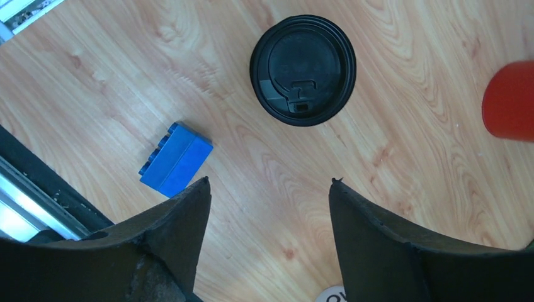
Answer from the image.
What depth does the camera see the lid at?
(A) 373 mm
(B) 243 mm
(B) 243 mm
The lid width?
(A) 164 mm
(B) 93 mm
(B) 93 mm
